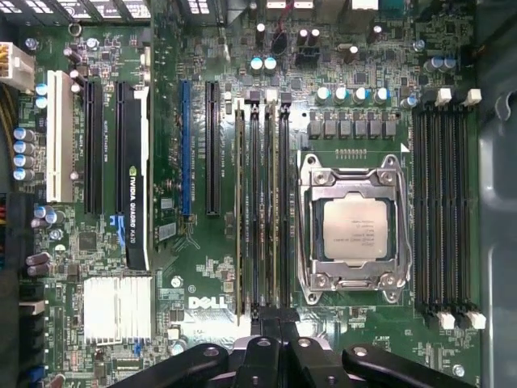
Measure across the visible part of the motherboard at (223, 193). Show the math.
Physical size: about 31.0 cm
Opposite edges: (26, 194), (477, 192)
Size in pixels = sqrt((477 - 26)^2 + (194 - 192)^2) = 451 px
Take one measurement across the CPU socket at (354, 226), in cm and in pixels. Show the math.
Physical size: about 8.2 cm
Opposite edges: (354, 168), (354, 289)
Size in pixels = 289 - 168 = 121 px
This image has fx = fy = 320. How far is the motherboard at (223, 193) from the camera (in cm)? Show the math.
Distance from the camera = focal length * physical size / size in pixels = 320 * 31.0 / 451 = 22.0 cm
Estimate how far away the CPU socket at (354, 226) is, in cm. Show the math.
Distance from the camera = focal length * physical size / size in pixels = 320 * 8.2 / 121 = 21.7 cm
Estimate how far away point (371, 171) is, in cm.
21.8
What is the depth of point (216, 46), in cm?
22.3
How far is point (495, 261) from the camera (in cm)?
21.2
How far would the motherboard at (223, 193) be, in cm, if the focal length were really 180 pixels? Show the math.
Distance from the camera = focal length * physical size / size in pixels = 180 * 31.0 / 451 = 12.4 cm
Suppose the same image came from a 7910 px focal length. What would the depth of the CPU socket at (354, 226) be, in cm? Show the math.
Distance from the camera = focal length * physical size / size in pixels = 7910 * 8.2 / 121 = 536.0 cm
